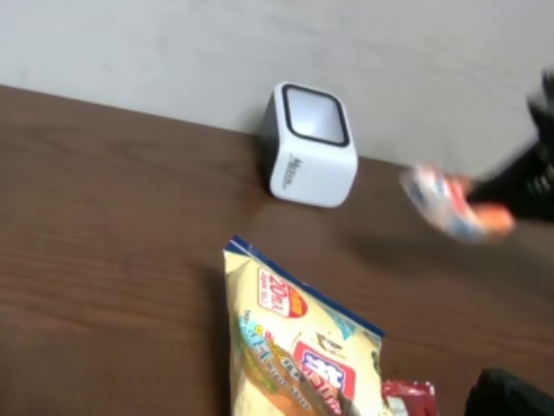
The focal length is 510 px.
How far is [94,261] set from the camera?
352 mm

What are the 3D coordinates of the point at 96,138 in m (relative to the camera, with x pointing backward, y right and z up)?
(-0.497, -0.182, 0.069)

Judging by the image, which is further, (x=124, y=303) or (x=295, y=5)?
(x=295, y=5)

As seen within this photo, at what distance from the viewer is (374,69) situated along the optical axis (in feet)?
2.092

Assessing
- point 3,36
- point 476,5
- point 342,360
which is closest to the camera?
point 342,360

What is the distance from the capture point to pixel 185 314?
1.124 feet

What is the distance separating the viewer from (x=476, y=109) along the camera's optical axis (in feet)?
2.327

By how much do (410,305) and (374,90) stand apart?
30.6 cm

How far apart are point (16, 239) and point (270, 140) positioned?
28.2 cm

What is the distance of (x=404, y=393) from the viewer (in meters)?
0.327

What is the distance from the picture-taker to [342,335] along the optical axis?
0.299 metres

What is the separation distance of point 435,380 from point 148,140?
1.161 feet

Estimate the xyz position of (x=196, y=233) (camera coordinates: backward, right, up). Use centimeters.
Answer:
(-42.5, -6.8, -2.1)

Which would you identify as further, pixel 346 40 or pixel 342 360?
pixel 346 40

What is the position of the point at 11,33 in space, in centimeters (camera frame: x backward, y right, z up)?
(-50.2, -27.5, 18.1)

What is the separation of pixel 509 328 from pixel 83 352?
36.9 centimetres

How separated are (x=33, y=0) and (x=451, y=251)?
0.504m

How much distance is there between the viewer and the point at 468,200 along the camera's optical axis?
405 mm

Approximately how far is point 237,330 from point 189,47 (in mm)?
383

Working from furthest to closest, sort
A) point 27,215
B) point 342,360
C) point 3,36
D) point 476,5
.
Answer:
point 476,5 → point 3,36 → point 27,215 → point 342,360

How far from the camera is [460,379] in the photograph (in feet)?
1.286

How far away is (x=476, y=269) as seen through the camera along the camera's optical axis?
548 mm

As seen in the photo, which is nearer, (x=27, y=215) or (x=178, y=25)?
(x=27, y=215)
